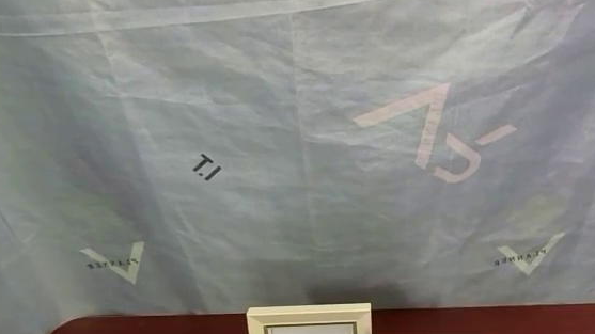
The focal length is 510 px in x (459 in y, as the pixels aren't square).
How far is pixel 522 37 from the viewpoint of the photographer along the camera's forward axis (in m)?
0.536

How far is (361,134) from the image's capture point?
24.10 inches

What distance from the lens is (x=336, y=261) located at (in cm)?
73.7

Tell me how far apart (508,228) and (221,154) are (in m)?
0.415

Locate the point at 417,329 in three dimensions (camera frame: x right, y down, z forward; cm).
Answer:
(19.4, 29.5, 77.9)

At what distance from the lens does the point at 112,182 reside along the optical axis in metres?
0.731

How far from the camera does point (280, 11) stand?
55.6 cm

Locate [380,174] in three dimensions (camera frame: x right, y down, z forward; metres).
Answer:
(0.105, 0.011, 0.640)

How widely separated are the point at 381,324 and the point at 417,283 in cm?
11.0

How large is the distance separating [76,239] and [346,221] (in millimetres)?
412

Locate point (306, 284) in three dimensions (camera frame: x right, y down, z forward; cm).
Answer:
(1.2, 20.2, 77.6)

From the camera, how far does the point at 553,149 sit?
631 mm

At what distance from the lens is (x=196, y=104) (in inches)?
24.92

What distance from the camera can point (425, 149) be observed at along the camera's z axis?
61.2cm

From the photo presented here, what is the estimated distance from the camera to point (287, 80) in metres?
0.587
